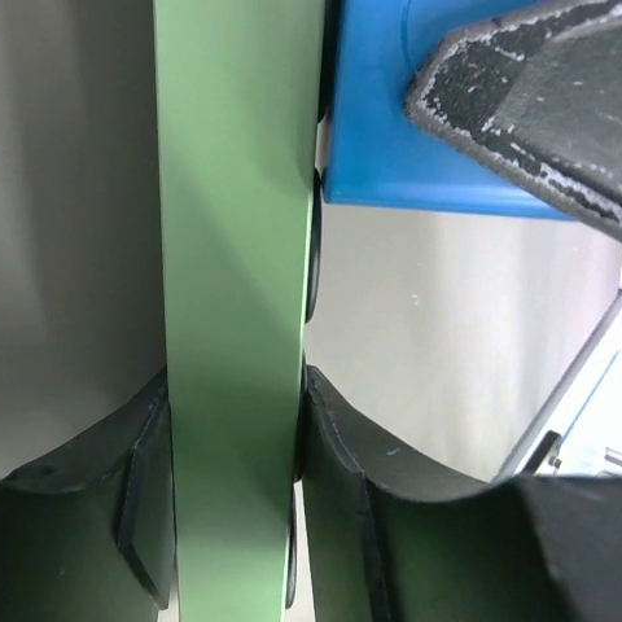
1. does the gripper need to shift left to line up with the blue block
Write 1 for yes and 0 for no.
0
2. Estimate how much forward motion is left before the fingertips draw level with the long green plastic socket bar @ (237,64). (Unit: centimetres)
0.5
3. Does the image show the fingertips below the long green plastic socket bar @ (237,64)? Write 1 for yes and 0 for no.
1
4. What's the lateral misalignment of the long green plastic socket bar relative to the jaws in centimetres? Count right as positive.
-0.1
